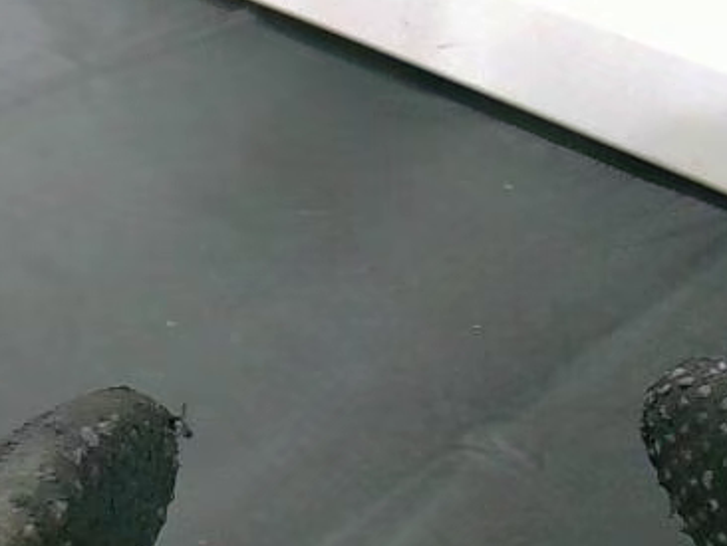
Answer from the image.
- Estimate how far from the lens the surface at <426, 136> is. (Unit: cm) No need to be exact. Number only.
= 26
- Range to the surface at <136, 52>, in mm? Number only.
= 299
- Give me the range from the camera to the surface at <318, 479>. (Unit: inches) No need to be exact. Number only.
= 7
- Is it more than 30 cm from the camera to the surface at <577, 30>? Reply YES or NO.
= NO
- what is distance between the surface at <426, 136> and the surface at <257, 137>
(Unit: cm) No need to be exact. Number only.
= 5
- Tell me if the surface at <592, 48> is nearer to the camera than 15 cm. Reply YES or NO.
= NO
